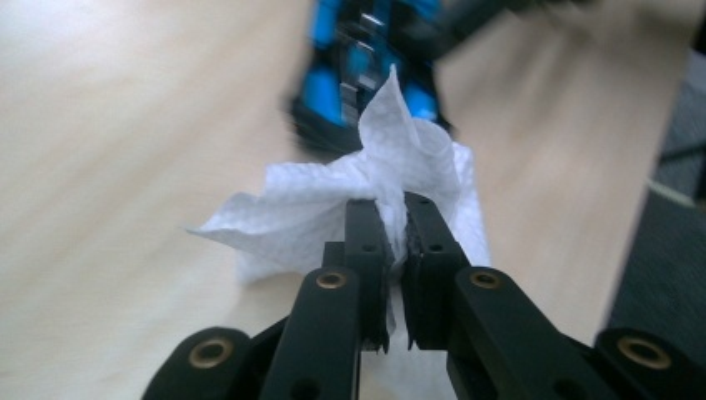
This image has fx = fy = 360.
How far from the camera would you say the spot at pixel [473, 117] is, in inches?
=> approximately 7.7 in
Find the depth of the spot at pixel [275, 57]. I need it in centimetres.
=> approximately 19.1 cm
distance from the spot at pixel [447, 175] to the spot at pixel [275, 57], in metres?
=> approximately 0.131 m
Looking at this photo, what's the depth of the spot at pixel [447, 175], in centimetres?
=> approximately 10.3 cm
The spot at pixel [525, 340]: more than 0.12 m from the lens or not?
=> no
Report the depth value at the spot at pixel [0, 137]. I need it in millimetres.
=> approximately 151 mm
